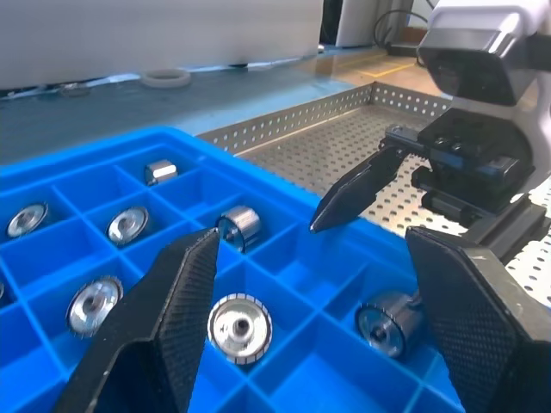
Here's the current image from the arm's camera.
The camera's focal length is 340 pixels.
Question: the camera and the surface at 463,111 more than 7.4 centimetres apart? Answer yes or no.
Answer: Yes

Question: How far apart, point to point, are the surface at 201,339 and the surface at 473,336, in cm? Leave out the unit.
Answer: 6.2

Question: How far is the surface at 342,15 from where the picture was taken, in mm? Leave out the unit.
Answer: 955

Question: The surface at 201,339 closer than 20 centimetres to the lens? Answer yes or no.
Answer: Yes

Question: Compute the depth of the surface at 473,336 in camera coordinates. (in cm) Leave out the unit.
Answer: 6.9

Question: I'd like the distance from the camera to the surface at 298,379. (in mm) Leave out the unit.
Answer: 176

